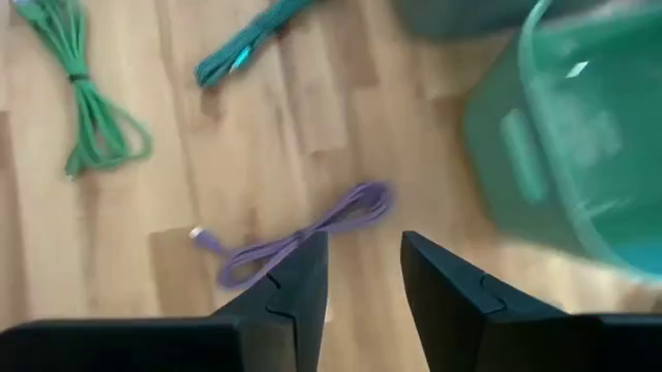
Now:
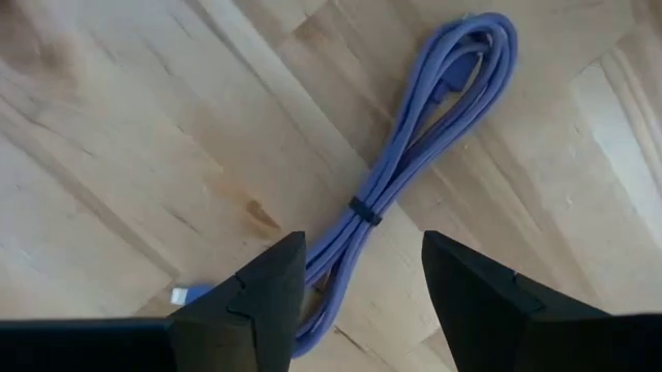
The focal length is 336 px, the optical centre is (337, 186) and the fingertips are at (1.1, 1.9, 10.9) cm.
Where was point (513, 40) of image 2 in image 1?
[392, 196]
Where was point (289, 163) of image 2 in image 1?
[280, 201]
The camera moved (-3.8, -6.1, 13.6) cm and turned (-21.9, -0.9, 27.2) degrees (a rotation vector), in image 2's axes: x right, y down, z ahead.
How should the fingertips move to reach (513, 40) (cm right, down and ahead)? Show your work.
Match in image 1: (392, 196)
Lens distortion: small
Corrected for the turn = (392, 196) rotated by (21.9, 0.9, -27.2) degrees = (368, 36)
Disparity in x = 368 − 513 = -145 px
Pixels from centre = 368 − 337 = 31 px
Depth = (focal length × move right − pixels from centre × move ahead) / disparity = (336 × (-3.8) − 31 × 13.6) / (-145) = (-1276.8 − 421.6) / (-145) = -1698.4 / (-145) = 11.7 cm
Right of the camera = (x − centre x) × depth / focal length = (513 − 337) × 11.7 / 336 = 6.1 cm
Down from the camera = (y − centre y) × depth / focal length = (40 − 186) × 11.7 / 336 = -5.1 cm
Offset = (right, down, depth) − fingertips = (6.1, -5.1, 11.7) − (1.1, 1.9, 10.9) = (5.0, -7.0, 0.8) cm
If I closed now, would that point be between the fingertips? no
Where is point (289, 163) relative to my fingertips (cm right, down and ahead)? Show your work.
Match in image 1: (280, 201)
Lens distortion: small
Corrected for the turn = (280, 201) rotated by (21.9, 0.9, -27.2) degrees = (266, 98)
Disparity in y = 98 − 163 = -65 px
Pixels from centre = 98 − 186 = -88 px
Depth = (focal length × move down − pixels from centre × move ahead) / disparity = (336 × (-6.1) − (-88) × 13.6) / (-65) = (-2049.6 − (-1196.8)) / (-65) = -852.8 / (-65) = 13.1 cm
Right of the camera = (x − centre x) × depth / focal length = (289 − 337) × 13.1 / 336 = -1.9 cm
Down from the camera = (y − centre y) × depth / focal length = (163 − 186) × 13.1 / 336 = -0.9 cm
Offset = (right, down, depth) − fingertips = (-1.9, -0.9, 13.1) − (1.1, 1.9, 10.9) = (-3.0, -2.8, 2.2) cm
If I closed now, would that point be between the fingertips? no
